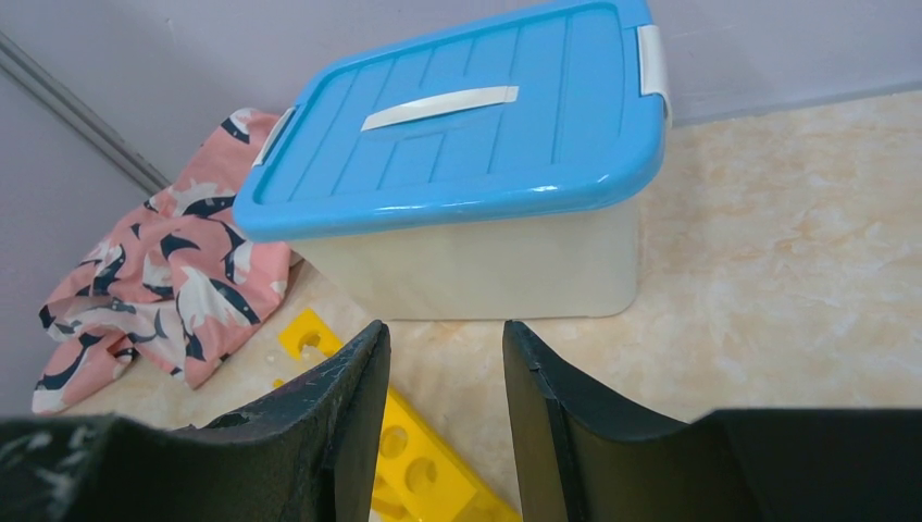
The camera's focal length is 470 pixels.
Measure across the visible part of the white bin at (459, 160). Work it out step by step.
Actual span ≈ 26.8 cm
Opposite edges: (447, 31), (456, 319)
Span in pixels = √((456 − 447)² + (319 − 31)²) = 288 px
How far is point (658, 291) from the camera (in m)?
0.414
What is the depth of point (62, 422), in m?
0.033
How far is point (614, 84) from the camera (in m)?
0.316
